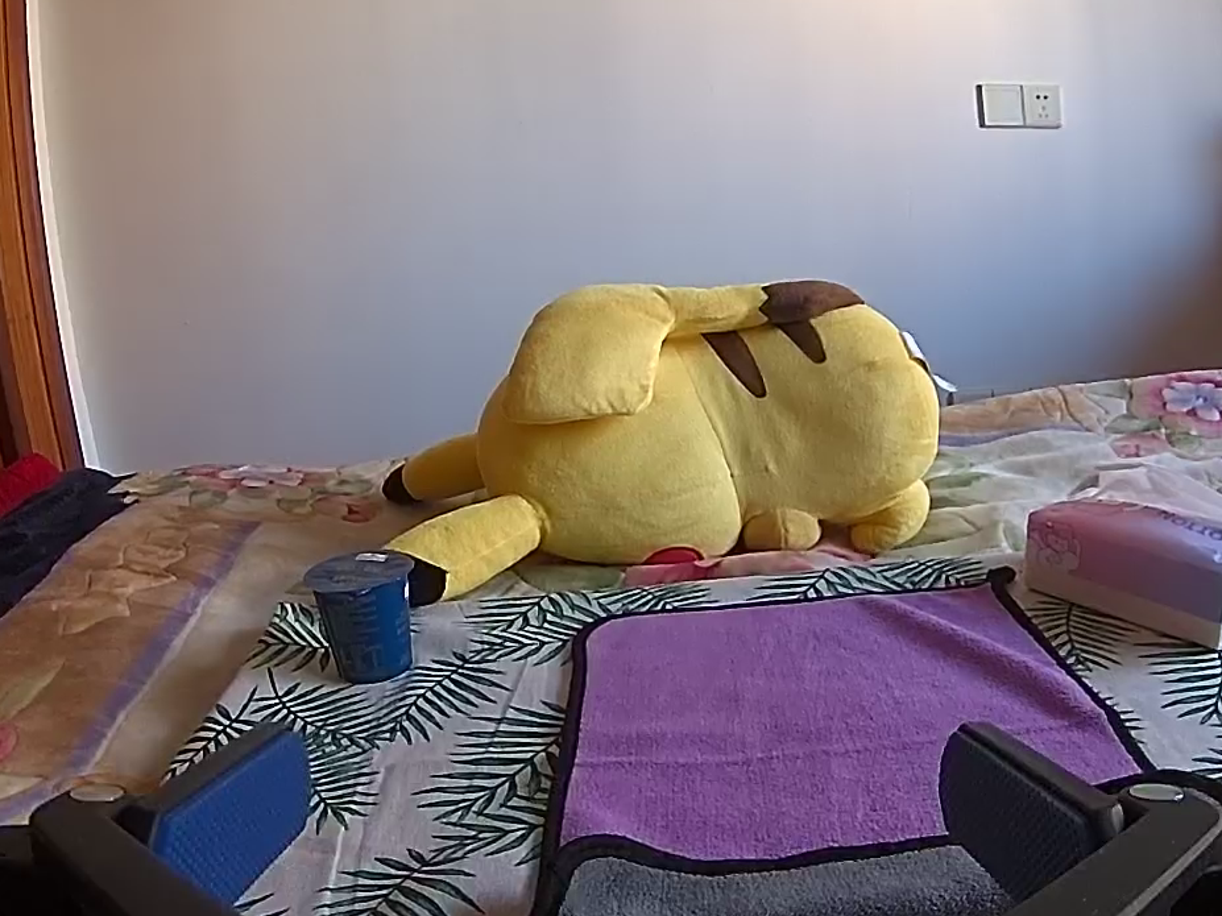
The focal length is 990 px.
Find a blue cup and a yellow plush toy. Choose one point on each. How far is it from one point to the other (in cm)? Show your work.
Blue cup: pixel (361, 613), depth ≈ 53.3 cm
Yellow plush toy: pixel (700, 435), depth ≈ 72.8 cm
Difference in the image plane ≈ 23.1 cm
Depth difference = 72.8 - 53.3 = 19.5 cm
Distance = √(difference in the image plane² + depth difference²) = √(23.1² + 19.5²) = 30.2 cm
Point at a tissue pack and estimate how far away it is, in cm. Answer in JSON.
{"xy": [1150, 575], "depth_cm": 51.7}
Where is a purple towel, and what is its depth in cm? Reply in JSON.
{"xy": [807, 713], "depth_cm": 47.3}
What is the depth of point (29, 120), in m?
1.479
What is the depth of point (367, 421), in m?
1.724
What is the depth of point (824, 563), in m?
0.719
